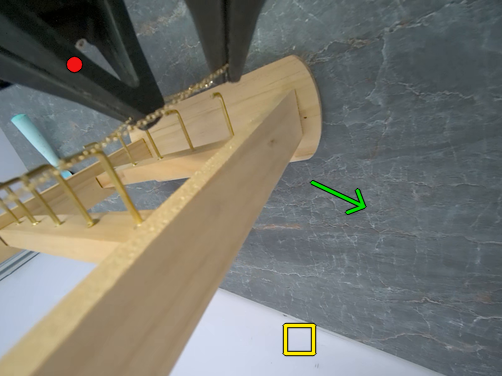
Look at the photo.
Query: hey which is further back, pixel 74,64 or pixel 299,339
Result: pixel 299,339
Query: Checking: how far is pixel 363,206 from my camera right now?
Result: roughly 233 millimetres
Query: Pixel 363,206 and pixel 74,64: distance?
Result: roughly 249 millimetres
